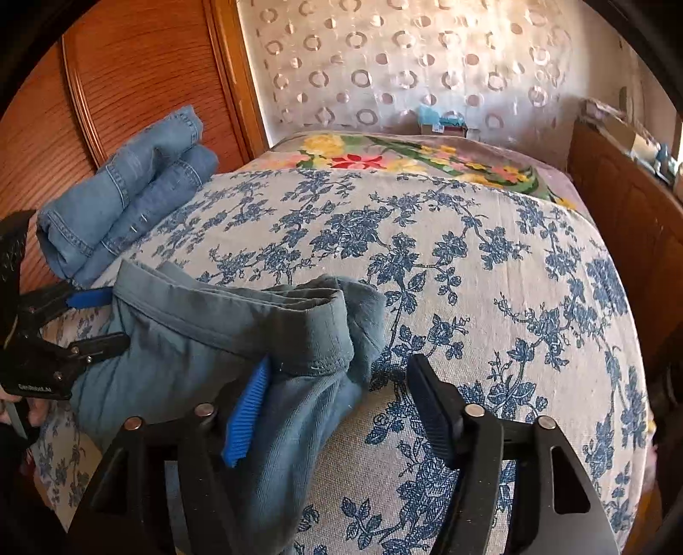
How far away does the surface at (448, 180) sit from the point where this was shot, in cm? No need to be exact.
about 23 cm

Could you estimate how far the surface at (380, 490) is from the camera, in cm? No need to be exact.
about 9 cm

Of the surface at (333, 106) and the surface at (245, 241), which has the smaller depth?
the surface at (245, 241)

